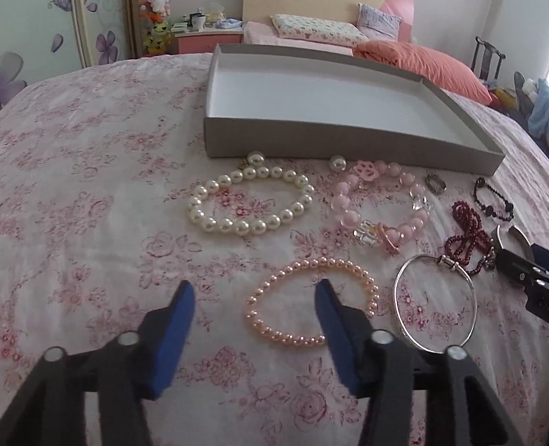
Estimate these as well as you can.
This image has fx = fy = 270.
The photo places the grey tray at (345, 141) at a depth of one hundred ninety-one millimetres.
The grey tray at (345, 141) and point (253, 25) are one thousand nine hundred fifty-three millimetres apart.
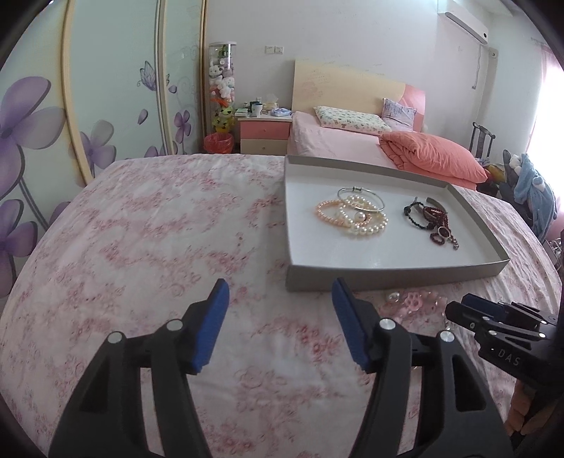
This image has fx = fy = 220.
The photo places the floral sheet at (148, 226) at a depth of two hundred twenty-four millimetres.
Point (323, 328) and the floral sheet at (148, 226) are two hundred nineteen millimetres apart.
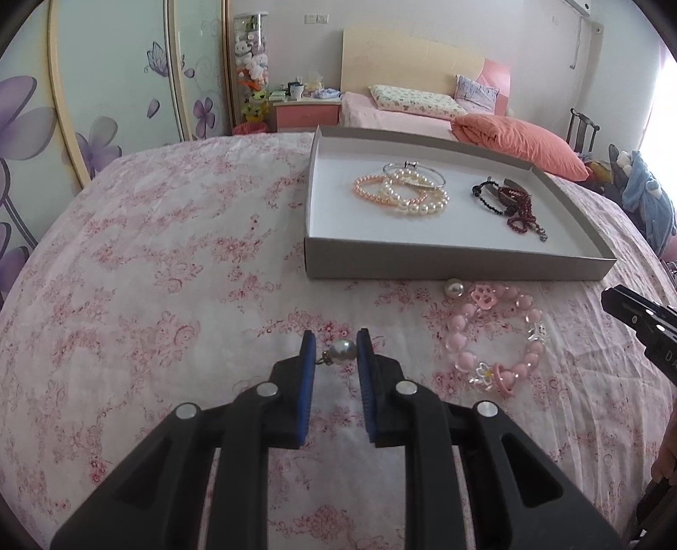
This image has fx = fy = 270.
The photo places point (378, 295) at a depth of one hundred sixty-eight millimetres.
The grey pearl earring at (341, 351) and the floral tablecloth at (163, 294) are one hundred twenty-nine millimetres apart.
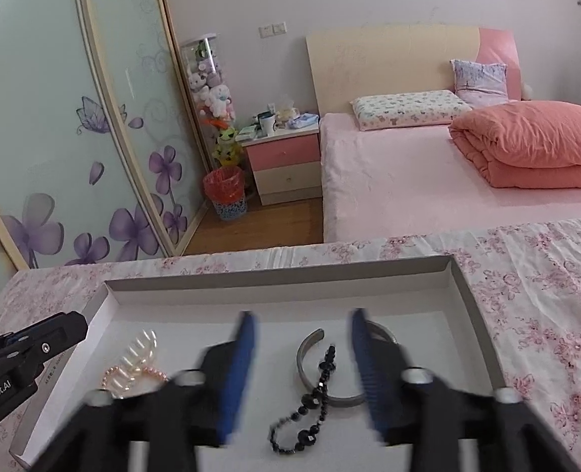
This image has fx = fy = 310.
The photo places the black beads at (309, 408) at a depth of one hundred sixty-nine millimetres.
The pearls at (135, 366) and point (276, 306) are one hundred twenty-nine millimetres apart.
